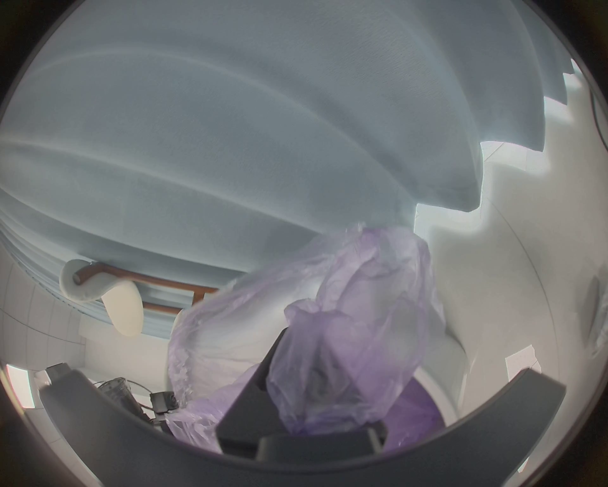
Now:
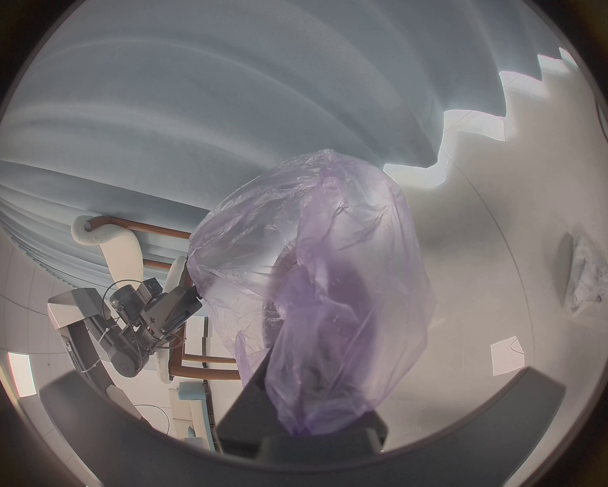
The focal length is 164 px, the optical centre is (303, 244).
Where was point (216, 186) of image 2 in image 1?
[222, 239]
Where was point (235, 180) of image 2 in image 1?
[246, 231]
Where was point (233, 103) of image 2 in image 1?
[244, 142]
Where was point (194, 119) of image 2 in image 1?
[186, 169]
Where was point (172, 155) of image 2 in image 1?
[166, 202]
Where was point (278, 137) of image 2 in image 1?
[309, 190]
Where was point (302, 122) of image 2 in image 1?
[336, 167]
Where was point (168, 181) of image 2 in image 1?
[163, 235]
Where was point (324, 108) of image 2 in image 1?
[360, 145]
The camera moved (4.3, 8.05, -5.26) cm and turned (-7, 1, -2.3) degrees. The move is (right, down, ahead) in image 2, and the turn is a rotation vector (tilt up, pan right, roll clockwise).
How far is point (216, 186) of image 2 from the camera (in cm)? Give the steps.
Match in image 1: (222, 239)
Lens distortion: too large to triangulate
Depth by eye ≈ 32.6 cm
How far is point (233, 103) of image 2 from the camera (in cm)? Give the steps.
Match in image 1: (244, 142)
Lens distortion: too large to triangulate
Depth by eye ≈ 17.2 cm
